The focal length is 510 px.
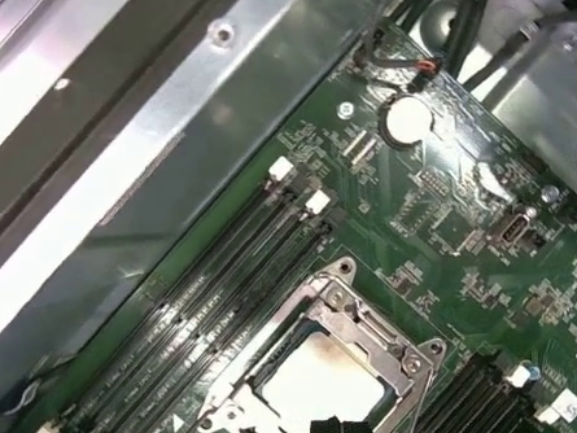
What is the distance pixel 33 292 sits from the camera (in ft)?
0.27

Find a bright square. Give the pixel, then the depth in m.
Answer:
[314,377], 0.224 m

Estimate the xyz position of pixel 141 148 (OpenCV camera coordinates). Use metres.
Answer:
(-0.023, -0.011, 0.083)

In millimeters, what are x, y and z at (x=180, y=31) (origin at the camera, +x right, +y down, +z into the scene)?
(-17, -29, 83)

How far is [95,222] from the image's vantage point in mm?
83

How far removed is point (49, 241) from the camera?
0.270ft

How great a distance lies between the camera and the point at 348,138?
23.4 centimetres

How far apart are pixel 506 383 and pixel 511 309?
0.112 feet

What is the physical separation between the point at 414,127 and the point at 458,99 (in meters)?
0.03

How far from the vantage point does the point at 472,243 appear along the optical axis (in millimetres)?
233

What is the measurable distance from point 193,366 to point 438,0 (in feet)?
0.68

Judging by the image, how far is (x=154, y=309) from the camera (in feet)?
0.76

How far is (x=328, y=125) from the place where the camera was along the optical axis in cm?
23.4

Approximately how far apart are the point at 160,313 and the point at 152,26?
0.17 meters

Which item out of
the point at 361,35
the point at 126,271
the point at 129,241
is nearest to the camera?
the point at 129,241

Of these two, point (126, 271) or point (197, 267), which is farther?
point (197, 267)

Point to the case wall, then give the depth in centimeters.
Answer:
(118,149), 8.3 centimeters

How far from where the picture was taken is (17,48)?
0.26 meters

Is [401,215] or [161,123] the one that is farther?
[401,215]
